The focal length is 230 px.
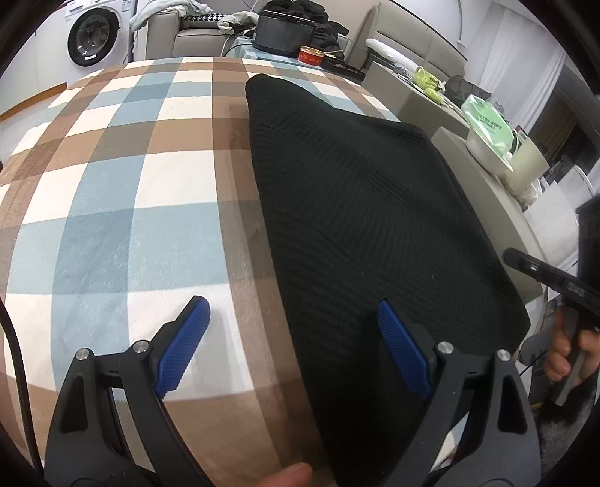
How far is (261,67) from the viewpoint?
15.30 inches

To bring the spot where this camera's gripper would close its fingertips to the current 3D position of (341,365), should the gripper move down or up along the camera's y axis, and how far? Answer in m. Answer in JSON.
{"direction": "down", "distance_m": 0.034}

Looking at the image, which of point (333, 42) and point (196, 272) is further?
point (333, 42)

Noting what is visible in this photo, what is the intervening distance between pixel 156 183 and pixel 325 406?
0.642ft

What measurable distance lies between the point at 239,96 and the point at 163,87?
127mm

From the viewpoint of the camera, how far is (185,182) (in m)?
0.17

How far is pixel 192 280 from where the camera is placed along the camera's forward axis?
13.1 cm

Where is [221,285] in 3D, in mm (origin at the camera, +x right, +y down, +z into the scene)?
(-43, 29, 135)

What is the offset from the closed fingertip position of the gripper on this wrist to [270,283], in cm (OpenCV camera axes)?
(-1.4, -0.6, 1.5)

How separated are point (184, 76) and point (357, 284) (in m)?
0.41

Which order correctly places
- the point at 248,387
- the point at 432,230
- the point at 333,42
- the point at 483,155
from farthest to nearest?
the point at 333,42, the point at 483,155, the point at 432,230, the point at 248,387

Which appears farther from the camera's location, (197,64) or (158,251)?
(197,64)

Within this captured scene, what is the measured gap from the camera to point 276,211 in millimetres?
149

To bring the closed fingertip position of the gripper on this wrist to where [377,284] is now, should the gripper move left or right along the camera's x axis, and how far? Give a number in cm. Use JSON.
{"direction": "right", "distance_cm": 5.6}

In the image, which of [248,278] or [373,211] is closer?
[248,278]

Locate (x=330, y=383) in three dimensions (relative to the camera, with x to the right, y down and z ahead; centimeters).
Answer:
(2.1, 7.9, 10.5)

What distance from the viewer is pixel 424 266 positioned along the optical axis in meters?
0.17

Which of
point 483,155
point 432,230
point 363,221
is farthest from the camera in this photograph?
point 483,155

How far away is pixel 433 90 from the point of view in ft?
2.10

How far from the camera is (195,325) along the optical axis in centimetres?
9.3

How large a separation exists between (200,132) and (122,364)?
221 millimetres

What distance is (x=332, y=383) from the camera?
0.10m

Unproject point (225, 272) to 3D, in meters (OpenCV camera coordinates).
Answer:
(-0.041, 0.022, 0.140)

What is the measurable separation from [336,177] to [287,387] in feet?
0.52

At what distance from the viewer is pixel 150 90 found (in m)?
0.24

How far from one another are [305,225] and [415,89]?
874mm

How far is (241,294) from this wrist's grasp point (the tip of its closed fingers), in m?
0.03
